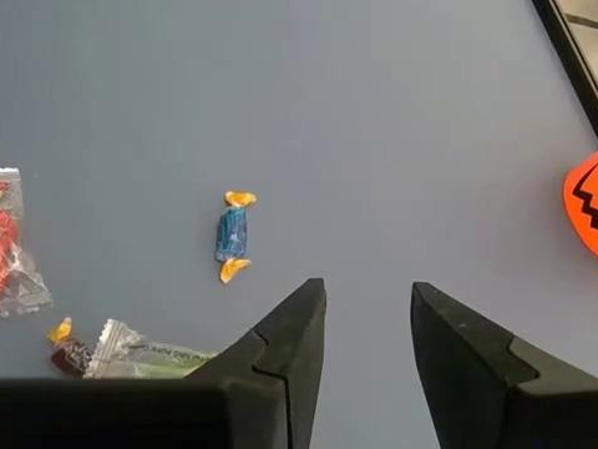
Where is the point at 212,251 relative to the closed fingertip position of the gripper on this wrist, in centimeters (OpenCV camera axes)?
(-7.2, -0.3, 14.1)

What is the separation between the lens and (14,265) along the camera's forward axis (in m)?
0.210

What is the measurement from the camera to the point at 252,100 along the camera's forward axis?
0.976 ft

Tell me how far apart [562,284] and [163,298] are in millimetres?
330

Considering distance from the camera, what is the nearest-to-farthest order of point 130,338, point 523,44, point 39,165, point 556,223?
point 130,338, point 39,165, point 556,223, point 523,44

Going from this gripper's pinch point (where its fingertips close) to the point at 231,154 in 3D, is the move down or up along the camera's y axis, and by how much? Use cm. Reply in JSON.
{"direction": "up", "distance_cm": 6.7}

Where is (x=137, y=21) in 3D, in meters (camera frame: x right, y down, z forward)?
(-0.111, -0.140, 0.289)

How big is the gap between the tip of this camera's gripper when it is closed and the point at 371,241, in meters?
0.184

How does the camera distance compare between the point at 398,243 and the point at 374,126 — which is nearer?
the point at 398,243

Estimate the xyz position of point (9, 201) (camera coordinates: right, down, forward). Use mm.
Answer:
(-149, -12, 220)

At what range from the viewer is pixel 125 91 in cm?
26.7

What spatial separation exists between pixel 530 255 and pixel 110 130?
0.341 meters

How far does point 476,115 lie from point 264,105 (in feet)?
0.708

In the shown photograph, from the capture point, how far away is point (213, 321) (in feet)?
0.769

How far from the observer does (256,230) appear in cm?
26.2

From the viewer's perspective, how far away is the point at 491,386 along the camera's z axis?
6.1 centimetres

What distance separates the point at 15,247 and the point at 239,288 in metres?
0.115

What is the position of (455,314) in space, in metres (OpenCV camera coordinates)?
(0.032, 0.019, 0.080)

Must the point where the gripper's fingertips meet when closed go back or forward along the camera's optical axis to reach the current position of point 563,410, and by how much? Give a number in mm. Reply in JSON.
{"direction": "back", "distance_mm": 63}

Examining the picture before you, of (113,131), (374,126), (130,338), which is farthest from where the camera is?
(374,126)

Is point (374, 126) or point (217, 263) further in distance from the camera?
point (374, 126)

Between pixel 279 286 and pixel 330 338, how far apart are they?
0.046m

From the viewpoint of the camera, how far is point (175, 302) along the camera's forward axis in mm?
231

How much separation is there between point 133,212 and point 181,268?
0.043 meters

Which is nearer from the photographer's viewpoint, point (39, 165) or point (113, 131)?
point (39, 165)

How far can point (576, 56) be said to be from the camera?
0.462 m

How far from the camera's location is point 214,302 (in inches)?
9.38
